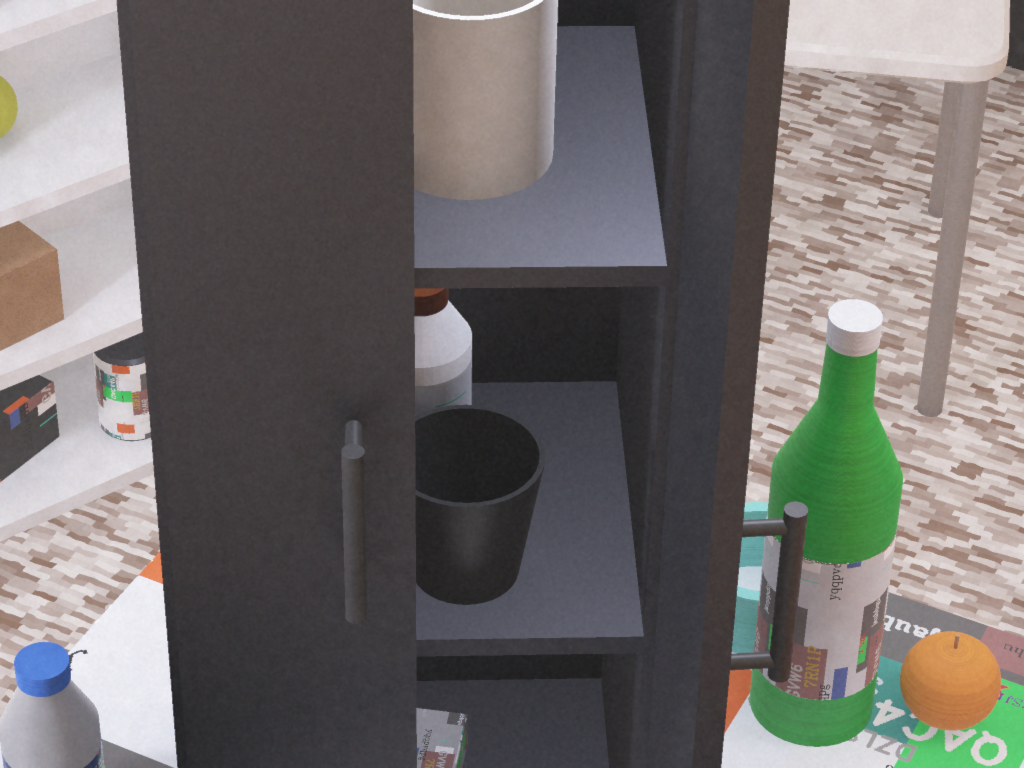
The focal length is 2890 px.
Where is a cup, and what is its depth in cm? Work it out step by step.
Pixel: (472, 471)
Endpoints: (480, 406), (480, 602)
Size in pixels = 602 - 406 = 196 px
Physical size: about 10.1 cm
Depth = focal length * physical size / size in pixels = 2890 * 10.1 / 196 = 148.9 cm
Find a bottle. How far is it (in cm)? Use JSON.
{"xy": [49, 715], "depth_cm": 158.1}
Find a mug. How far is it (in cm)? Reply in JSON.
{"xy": [483, 95], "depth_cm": 132.8}
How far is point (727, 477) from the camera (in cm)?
124.8
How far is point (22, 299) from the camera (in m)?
2.867
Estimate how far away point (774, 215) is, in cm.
344.7
